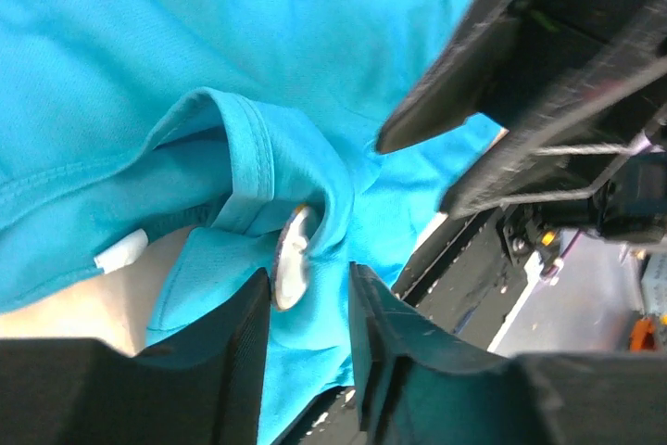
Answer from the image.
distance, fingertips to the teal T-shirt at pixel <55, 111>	5.0 inches
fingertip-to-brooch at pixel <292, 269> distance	0.3 inches
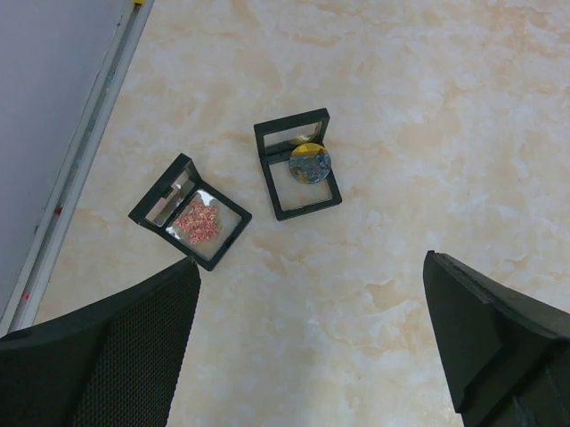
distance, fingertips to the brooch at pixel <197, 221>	10.1 inches
